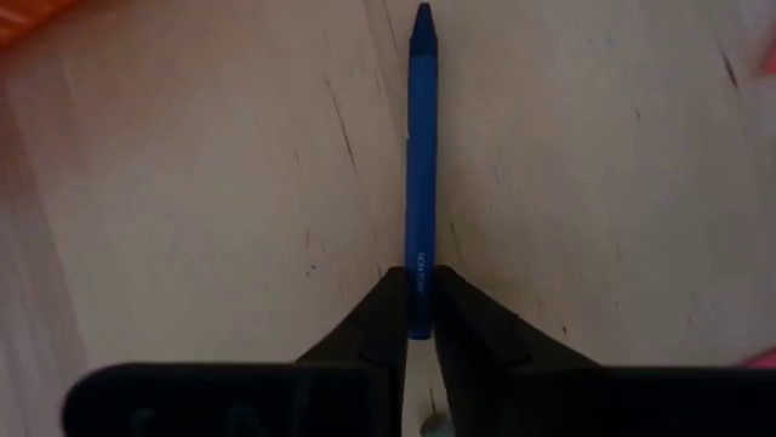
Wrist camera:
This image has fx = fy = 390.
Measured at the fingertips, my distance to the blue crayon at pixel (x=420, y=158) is 0.04 m.
